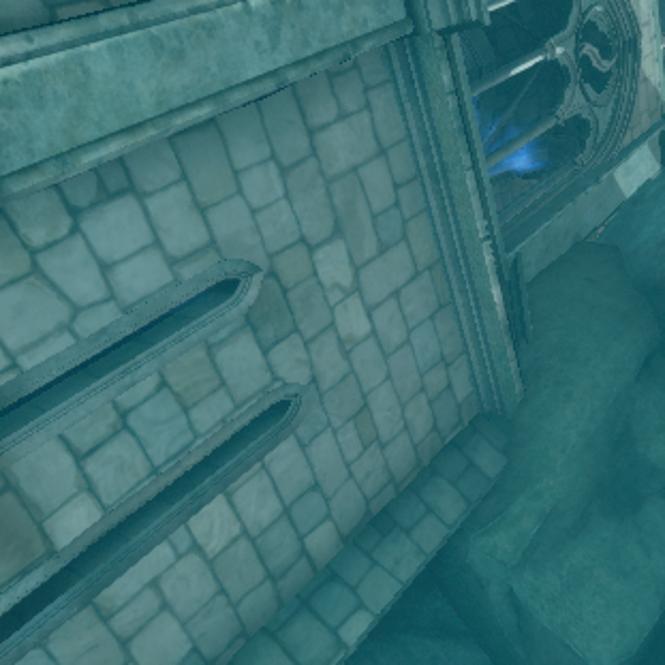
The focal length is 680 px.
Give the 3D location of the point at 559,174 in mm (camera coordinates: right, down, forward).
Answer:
(3054, -2099, 8924)

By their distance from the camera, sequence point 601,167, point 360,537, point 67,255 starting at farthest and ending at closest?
point 601,167
point 360,537
point 67,255

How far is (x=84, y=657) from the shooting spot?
4087 mm

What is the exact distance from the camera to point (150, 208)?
13.4ft

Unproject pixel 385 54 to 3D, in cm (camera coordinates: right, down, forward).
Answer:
(43, -206, 517)

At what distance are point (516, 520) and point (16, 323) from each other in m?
4.15

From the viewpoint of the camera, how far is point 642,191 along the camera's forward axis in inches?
351

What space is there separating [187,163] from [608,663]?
484 cm

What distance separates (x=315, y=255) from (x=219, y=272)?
31.8 inches

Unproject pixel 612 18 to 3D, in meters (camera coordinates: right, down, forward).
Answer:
(3.94, -4.38, 9.34)

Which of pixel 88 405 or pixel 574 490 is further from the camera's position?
pixel 574 490

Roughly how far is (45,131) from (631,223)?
7.40 metres

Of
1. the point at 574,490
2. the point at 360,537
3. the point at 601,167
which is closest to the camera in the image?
the point at 360,537

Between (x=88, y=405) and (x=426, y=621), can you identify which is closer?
(x=88, y=405)

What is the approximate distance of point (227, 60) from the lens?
12.1 ft

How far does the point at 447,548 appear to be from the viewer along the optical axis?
587 centimetres

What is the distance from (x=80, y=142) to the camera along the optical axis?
10.6 ft

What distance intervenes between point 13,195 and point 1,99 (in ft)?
1.27

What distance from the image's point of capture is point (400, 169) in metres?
5.42

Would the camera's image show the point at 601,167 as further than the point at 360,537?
Yes

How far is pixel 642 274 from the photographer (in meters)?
7.48

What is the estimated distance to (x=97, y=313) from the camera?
3.94 m

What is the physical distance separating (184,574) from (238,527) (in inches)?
17.8
